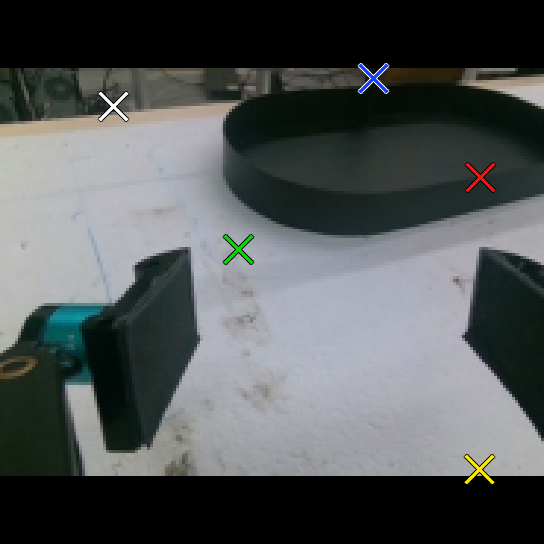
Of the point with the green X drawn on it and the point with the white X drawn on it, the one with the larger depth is the point with the white X drawn on it.
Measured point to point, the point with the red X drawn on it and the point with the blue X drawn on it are 0.140 m apart.
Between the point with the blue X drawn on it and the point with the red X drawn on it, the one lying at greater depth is the point with the blue X drawn on it.
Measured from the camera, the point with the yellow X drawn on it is 0.145 m away.
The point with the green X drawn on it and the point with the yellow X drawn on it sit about 0.152 m from each other.
